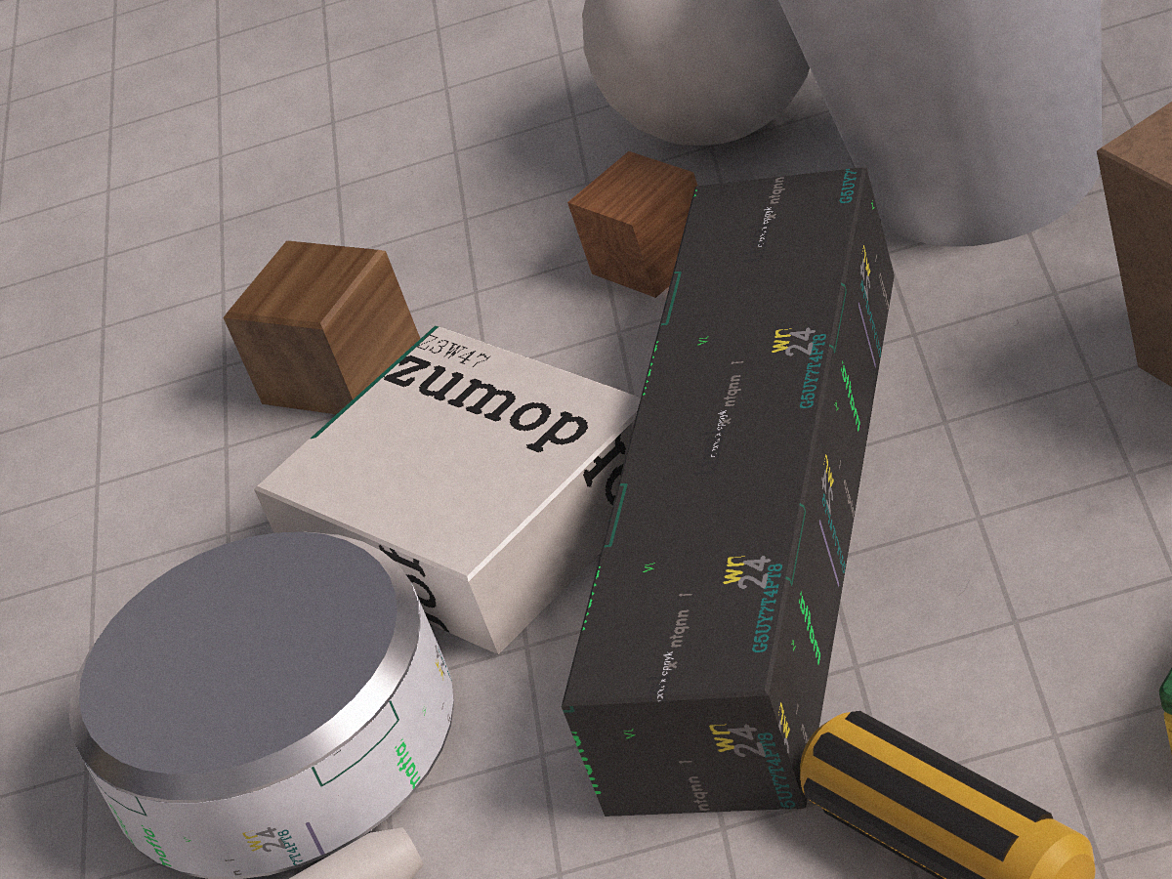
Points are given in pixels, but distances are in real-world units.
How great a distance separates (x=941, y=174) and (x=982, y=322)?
40mm

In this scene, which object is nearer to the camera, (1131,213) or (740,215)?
(1131,213)

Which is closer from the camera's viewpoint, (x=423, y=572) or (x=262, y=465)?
(x=423, y=572)

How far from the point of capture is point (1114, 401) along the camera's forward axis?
2.237 feet

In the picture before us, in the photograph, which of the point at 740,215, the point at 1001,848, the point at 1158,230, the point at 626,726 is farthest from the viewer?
the point at 740,215

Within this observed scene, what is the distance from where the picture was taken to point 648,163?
76.9 centimetres

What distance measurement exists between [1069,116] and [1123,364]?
2.85 inches

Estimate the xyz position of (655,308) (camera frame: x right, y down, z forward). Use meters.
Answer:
(0.019, -0.035, 0.761)

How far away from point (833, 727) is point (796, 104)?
0.272 metres

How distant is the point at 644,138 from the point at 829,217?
131 millimetres

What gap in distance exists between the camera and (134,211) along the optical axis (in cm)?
87.2

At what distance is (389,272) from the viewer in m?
0.761

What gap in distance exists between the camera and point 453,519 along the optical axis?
2.213 feet

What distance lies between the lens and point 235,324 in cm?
75.5

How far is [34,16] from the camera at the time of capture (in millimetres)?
989

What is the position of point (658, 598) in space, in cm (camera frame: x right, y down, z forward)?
(1.6, 3.5, 61.7)

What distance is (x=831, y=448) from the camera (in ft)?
2.160
